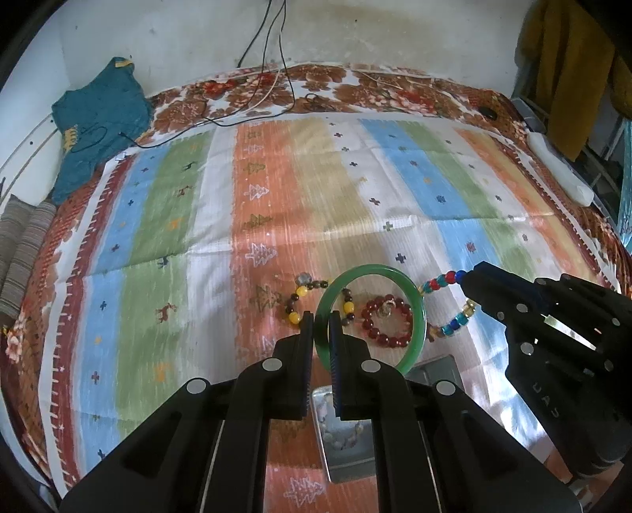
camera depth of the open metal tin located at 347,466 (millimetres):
183
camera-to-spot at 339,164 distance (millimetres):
448
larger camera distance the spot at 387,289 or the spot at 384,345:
spot at 387,289
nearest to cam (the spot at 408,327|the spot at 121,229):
spot at 408,327
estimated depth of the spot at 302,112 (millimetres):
581
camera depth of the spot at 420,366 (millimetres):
208
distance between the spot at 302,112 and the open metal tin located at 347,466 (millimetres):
743
